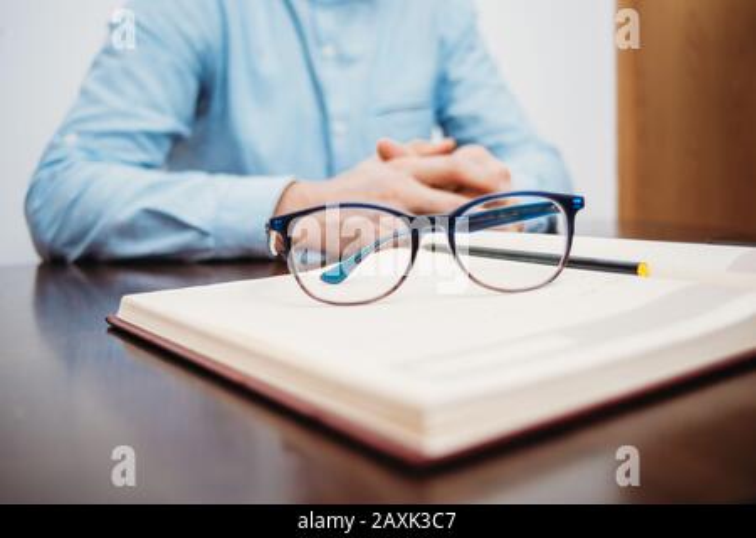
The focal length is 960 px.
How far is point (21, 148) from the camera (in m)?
0.89
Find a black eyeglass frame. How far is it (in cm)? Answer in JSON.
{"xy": [424, 227], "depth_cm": 45.6}
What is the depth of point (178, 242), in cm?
66.2
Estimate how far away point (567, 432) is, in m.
0.31
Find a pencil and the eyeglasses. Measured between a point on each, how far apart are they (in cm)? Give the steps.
Pencil: pixel (556, 259), depth: about 46.0 cm
Eyeglasses: pixel (395, 242), depth: about 50.3 cm
Gap across the image: about 7.7 cm
Depth gap = 50.3 - 46.0 = 4.3 cm
Distance = sqrt(gap across the image^2 + depth gap^2) = sqrt(7.7^2 + 4.3^2) = 8.8 cm
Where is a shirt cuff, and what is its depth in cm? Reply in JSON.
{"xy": [246, 214], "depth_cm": 65.6}
